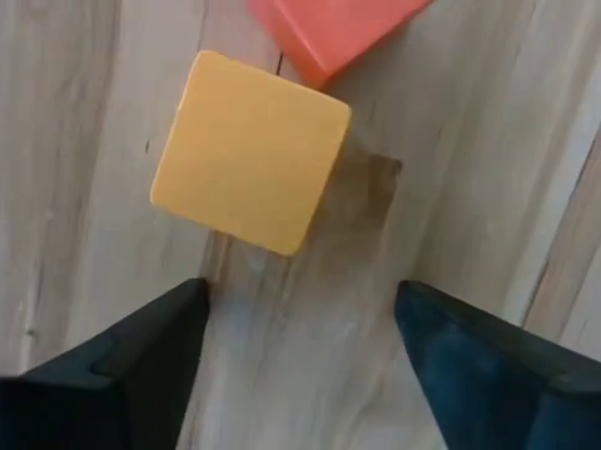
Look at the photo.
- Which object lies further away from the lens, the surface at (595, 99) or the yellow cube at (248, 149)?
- The surface at (595, 99)
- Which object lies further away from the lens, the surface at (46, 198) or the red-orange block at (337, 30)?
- The surface at (46, 198)
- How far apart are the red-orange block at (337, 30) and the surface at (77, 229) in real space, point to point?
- 3.3 in
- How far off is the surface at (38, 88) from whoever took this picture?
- 3.9 in
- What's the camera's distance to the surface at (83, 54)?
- 3.8 in
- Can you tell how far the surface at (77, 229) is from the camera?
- 4.2 in
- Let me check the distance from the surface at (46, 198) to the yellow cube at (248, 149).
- 2.6 in
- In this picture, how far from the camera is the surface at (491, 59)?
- 4.1 in
